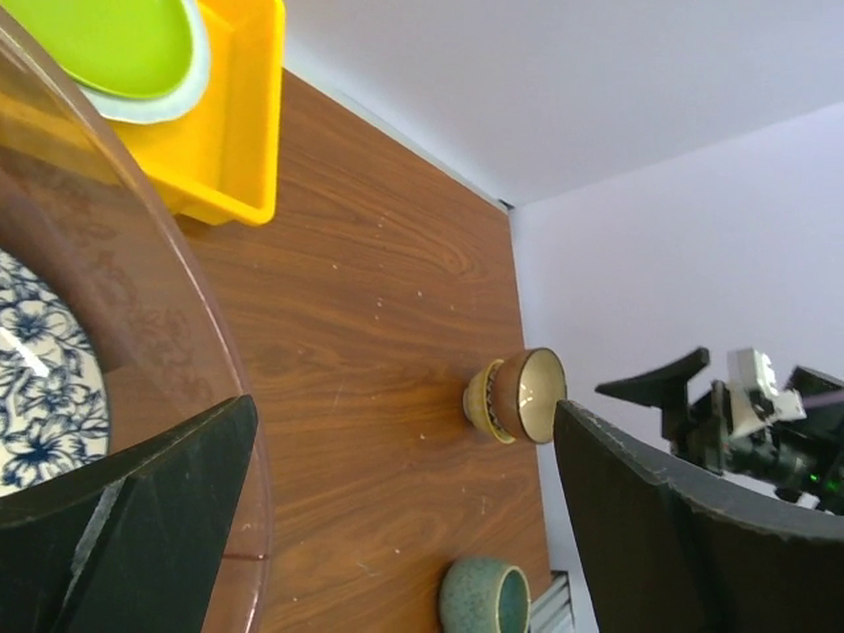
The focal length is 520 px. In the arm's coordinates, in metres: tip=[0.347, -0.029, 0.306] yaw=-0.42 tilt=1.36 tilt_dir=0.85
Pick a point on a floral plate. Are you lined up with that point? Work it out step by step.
Floral plate: at (54, 405)
Where the gripper would land, going straight down: (70, 453)
Gap right in the image ≈ -0.011 m
Gap up in the image ≈ 0.025 m
Image right, in the arm's axes = (cos(yaw), sin(yaw)) = (cos(-0.42), sin(-0.42)) = (0.913, -0.408)
Image up, in the arm's axes = (-sin(yaw), cos(yaw)) = (0.408, 0.913)
Move = gap right · image right + gap up · image up = -0.011 · (0.913, -0.408) + 0.025 · (0.408, 0.913) = (0.000, 0.027) m
Goal = tip + move = (0.347, -0.029) + (0.000, 0.027) = (0.347, -0.002) m
Length of the move = √(0.000² + 0.027²) = 0.027 m
Lined up (within 0.02 m)? 0.027 ≥ 0.02, so no
